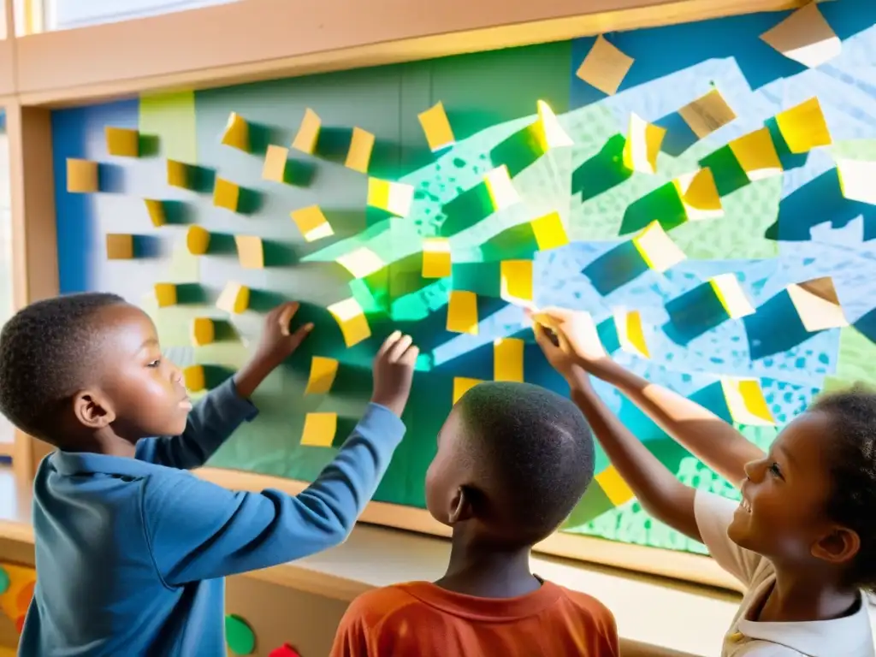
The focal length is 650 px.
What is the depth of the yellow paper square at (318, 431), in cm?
115.9
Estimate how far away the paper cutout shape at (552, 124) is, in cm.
95.4
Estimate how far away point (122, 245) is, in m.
1.31
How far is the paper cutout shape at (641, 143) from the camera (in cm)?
91.5
